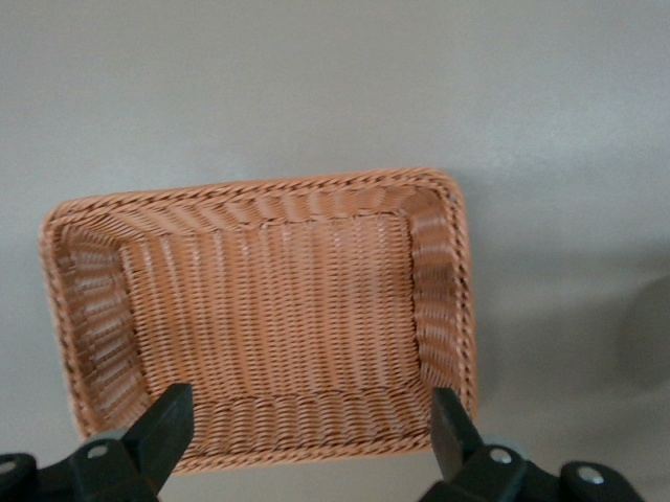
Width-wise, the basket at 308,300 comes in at 34 centimeters.
